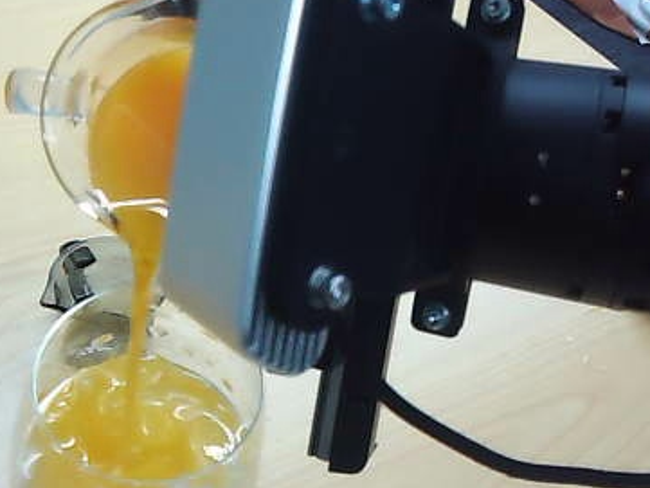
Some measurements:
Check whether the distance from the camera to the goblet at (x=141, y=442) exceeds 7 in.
yes

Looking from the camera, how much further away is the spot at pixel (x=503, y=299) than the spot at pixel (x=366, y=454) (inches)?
13.2 in

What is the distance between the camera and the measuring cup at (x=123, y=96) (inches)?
8.0 in

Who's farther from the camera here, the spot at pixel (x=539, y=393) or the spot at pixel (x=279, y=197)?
the spot at pixel (x=539, y=393)

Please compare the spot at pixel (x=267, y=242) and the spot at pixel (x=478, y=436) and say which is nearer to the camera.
the spot at pixel (x=267, y=242)

